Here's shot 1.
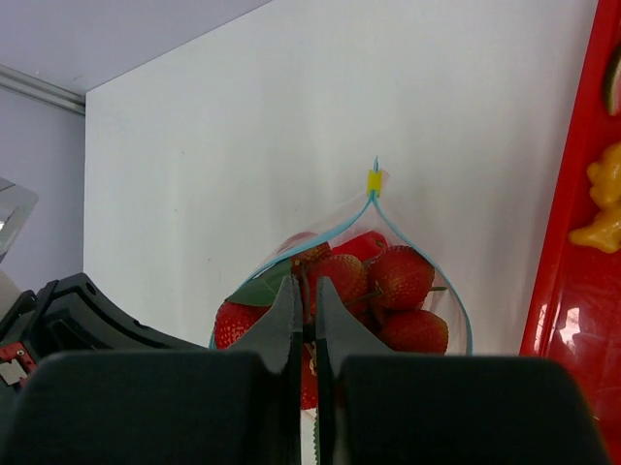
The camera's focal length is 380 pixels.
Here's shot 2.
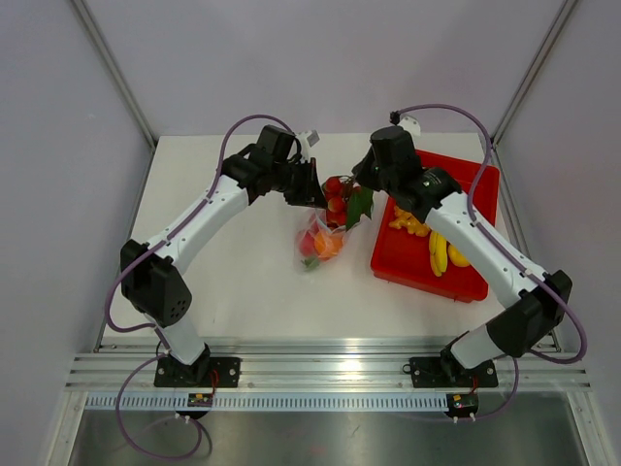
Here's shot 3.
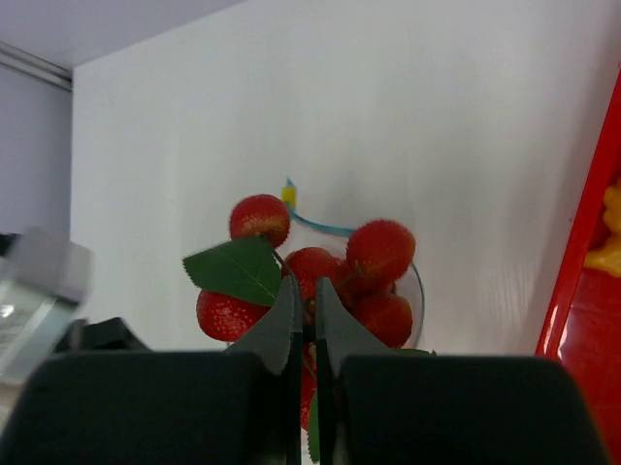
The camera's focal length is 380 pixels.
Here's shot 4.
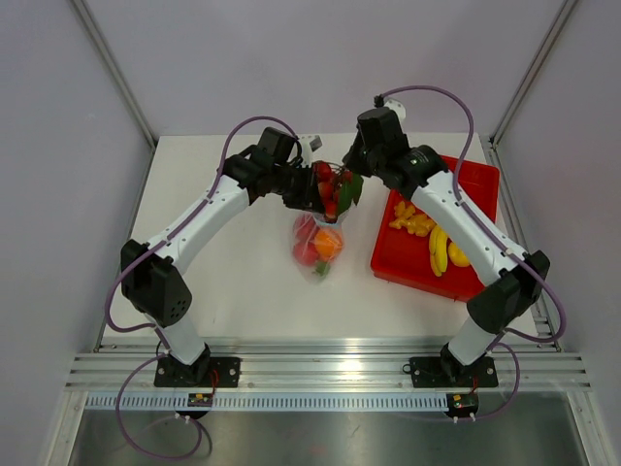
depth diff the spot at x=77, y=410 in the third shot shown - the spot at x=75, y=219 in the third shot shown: -25.3 inches
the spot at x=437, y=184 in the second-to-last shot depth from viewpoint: 16.1 inches
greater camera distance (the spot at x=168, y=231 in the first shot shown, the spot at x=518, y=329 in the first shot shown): the spot at x=168, y=231 in the first shot shown
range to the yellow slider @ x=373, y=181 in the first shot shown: 17.1 inches
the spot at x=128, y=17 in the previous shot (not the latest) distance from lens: 22.1 inches
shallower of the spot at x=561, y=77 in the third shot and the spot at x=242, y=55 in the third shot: the spot at x=561, y=77 in the third shot
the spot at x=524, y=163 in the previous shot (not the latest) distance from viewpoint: 14.7 inches
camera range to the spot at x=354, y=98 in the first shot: 18.2 inches
